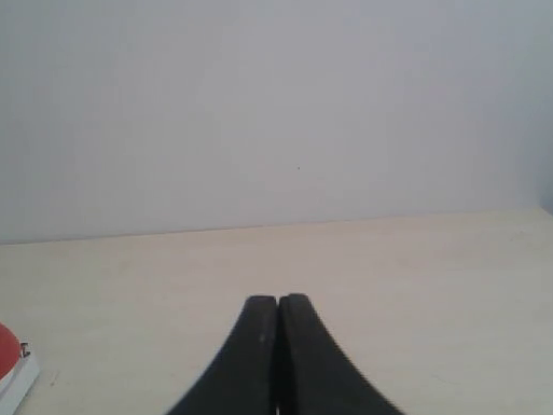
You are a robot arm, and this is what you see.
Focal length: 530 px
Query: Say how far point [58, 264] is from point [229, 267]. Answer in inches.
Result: 8 inches
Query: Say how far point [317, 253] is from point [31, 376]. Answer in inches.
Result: 13 inches
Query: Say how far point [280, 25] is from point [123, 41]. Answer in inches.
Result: 7 inches
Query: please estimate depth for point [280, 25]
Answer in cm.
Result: 59 centimetres
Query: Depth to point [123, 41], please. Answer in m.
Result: 0.58 metres
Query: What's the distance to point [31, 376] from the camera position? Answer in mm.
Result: 427 millimetres
